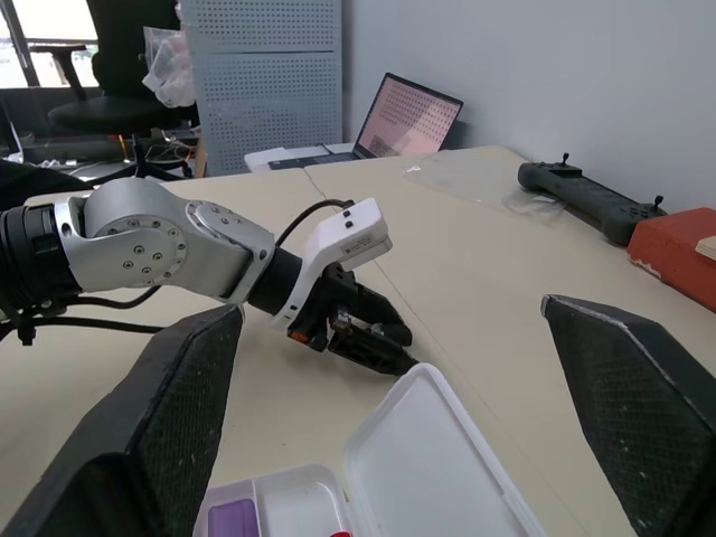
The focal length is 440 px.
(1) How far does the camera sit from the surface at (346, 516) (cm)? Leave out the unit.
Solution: 24.8
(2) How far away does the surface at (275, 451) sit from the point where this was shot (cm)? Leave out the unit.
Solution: 28.9
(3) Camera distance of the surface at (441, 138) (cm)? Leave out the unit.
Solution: 92.1
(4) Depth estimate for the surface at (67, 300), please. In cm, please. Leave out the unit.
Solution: 26.5
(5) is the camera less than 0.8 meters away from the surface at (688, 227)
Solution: yes
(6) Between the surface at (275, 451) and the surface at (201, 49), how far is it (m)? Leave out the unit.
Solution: 1.146
